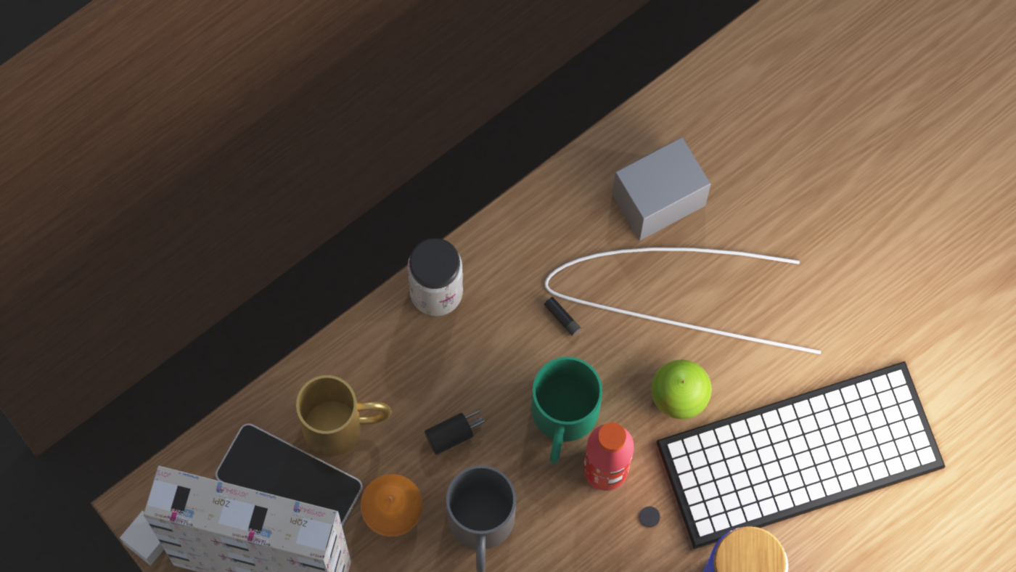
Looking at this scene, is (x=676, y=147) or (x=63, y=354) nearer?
(x=676, y=147)

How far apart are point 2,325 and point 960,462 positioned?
1.24 m

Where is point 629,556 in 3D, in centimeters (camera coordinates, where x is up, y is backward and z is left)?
(-30.4, -296.6, -13.7)

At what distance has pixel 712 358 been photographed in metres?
3.03

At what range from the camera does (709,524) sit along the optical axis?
9.712ft

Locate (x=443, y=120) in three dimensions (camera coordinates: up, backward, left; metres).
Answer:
(0.248, -3.960, 0.096)

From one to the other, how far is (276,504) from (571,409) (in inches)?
17.66

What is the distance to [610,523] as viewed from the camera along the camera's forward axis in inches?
117.19

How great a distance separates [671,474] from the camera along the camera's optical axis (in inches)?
117.30

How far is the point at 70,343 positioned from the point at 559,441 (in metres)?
0.97

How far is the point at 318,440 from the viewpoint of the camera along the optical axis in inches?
115.29

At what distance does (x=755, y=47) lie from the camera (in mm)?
3144

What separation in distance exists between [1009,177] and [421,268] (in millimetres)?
713

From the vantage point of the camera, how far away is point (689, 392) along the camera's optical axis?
2959mm

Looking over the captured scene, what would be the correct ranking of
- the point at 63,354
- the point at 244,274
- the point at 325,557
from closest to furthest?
the point at 325,557
the point at 63,354
the point at 244,274

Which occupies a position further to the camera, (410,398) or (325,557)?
(410,398)

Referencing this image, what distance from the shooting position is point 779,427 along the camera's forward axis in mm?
2993
